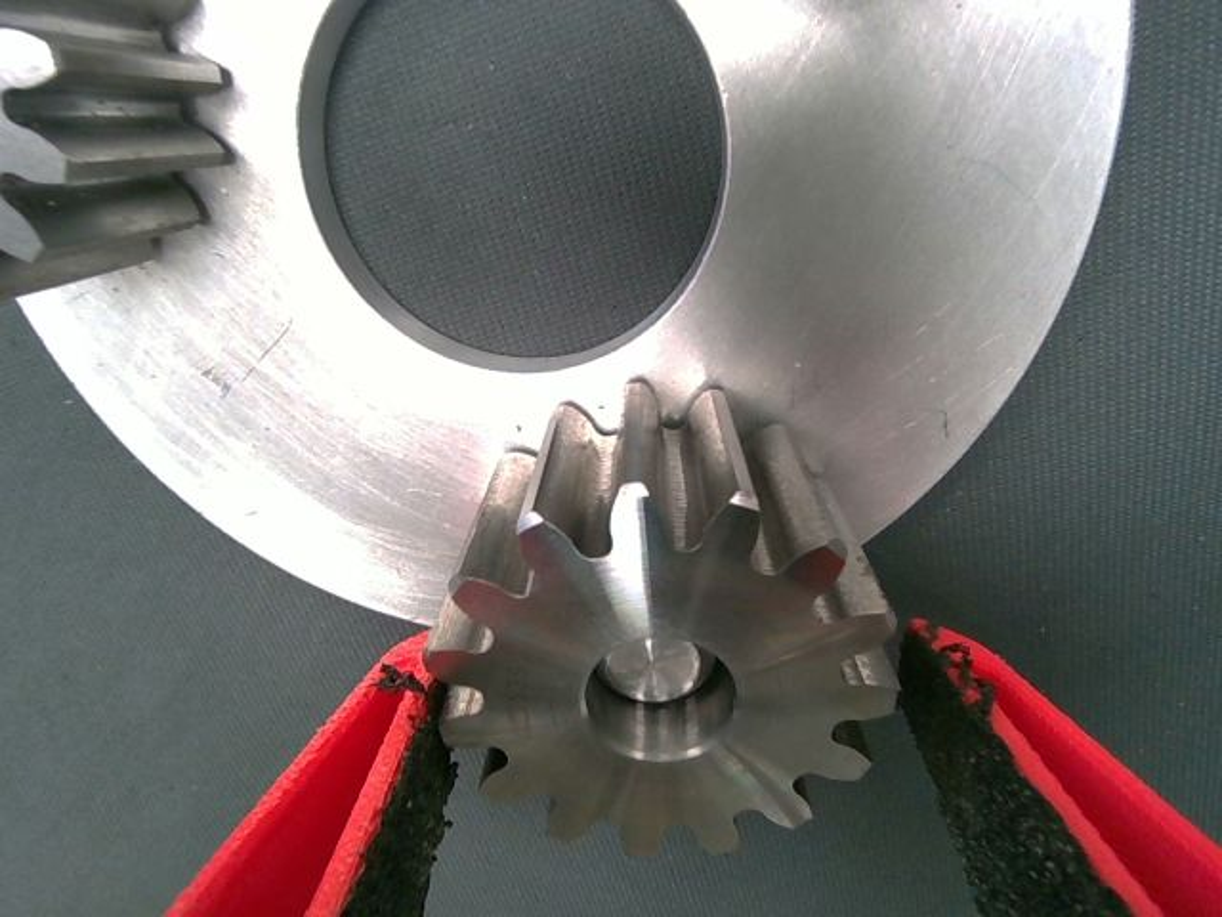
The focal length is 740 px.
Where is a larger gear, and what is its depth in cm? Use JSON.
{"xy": [669, 621], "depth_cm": 7.3}
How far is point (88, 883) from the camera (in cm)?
15.6
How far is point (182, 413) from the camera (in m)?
0.102
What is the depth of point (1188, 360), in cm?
10.1
